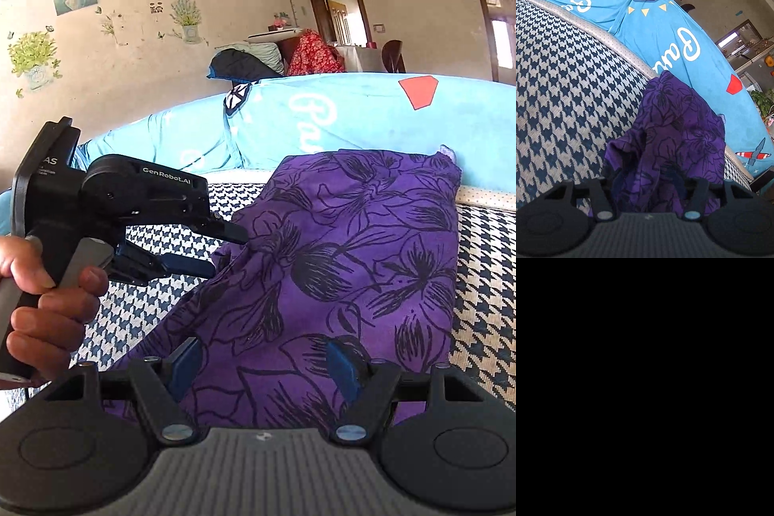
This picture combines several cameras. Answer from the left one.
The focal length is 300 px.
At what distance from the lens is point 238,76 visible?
179.5 cm

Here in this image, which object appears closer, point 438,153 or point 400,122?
point 438,153

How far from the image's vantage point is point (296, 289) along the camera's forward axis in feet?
0.761

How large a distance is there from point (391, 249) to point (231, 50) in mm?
2144

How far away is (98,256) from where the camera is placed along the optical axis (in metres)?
0.179

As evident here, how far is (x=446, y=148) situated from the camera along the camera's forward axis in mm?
317

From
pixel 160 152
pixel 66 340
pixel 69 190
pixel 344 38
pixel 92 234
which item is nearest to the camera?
pixel 66 340

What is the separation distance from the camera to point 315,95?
422 mm

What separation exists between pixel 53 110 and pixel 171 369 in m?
1.959

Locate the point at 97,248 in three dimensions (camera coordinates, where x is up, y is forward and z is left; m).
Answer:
(0.008, 0.180, 0.109)

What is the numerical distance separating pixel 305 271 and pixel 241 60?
2.051 meters

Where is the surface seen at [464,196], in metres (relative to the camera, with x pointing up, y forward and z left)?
(0.087, 0.318, -0.273)

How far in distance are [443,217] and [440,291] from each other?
8.9 cm

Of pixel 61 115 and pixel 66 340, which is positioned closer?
pixel 66 340

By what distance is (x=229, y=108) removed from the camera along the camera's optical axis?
515 mm

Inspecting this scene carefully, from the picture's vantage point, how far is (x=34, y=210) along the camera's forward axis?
0.150 meters

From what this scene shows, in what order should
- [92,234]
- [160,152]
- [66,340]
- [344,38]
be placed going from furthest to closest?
[344,38], [160,152], [92,234], [66,340]

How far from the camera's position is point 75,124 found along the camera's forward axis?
1.443 meters

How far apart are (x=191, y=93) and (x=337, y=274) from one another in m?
2.241

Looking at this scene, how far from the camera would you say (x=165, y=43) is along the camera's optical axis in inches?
66.49

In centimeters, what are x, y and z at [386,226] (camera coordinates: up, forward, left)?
(2.8, 24.1, -11.2)

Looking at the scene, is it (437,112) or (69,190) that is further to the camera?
(437,112)

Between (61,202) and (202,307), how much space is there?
133 mm
